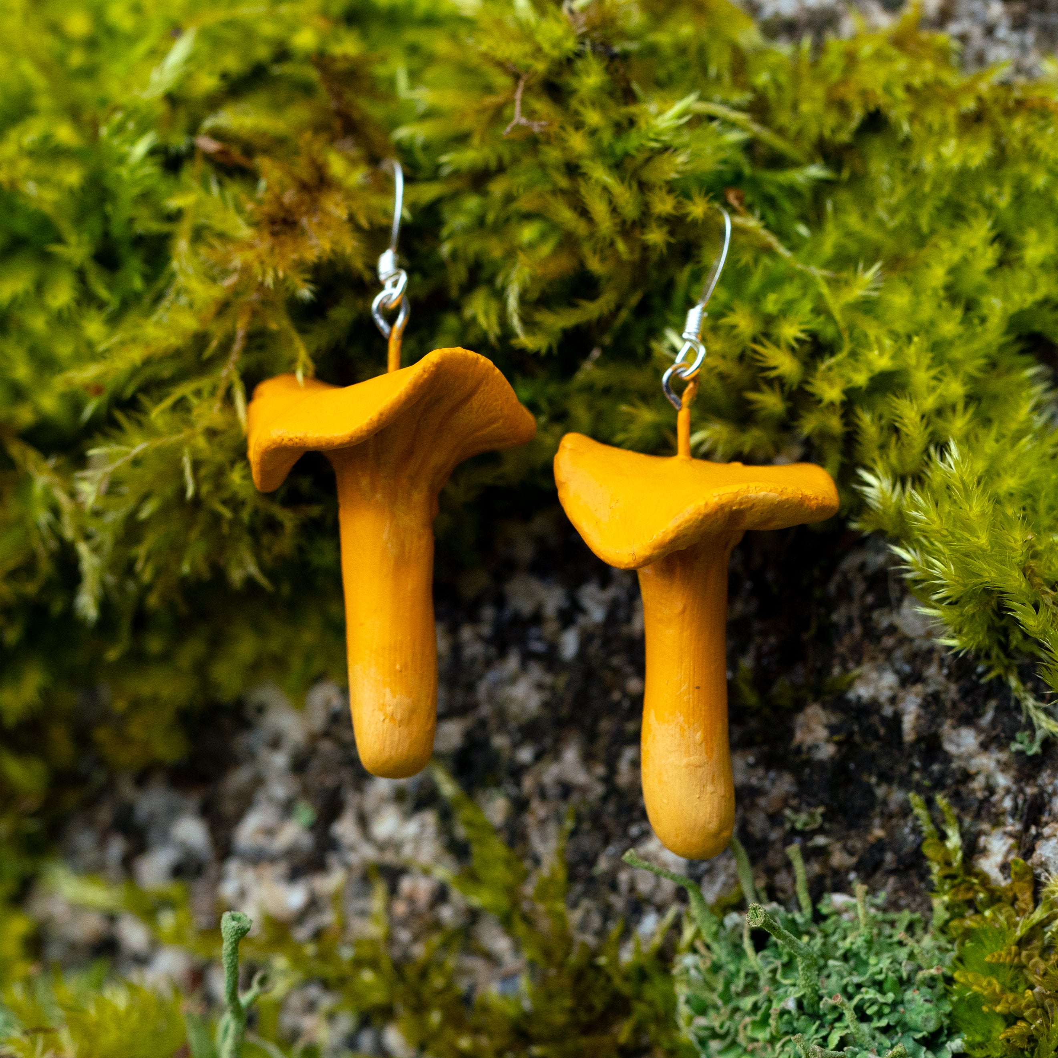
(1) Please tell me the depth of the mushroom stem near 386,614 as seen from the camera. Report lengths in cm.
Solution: That's 11.3 cm.
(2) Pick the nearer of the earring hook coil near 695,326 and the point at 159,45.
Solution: The earring hook coil near 695,326 is closest.
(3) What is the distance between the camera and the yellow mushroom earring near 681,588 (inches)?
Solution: Maybe 4.3 in.
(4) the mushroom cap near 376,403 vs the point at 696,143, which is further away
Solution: Probably the point at 696,143.
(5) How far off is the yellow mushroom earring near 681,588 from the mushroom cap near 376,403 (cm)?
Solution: They're about 3.1 cm apart.
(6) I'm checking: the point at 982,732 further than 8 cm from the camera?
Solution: Yes.
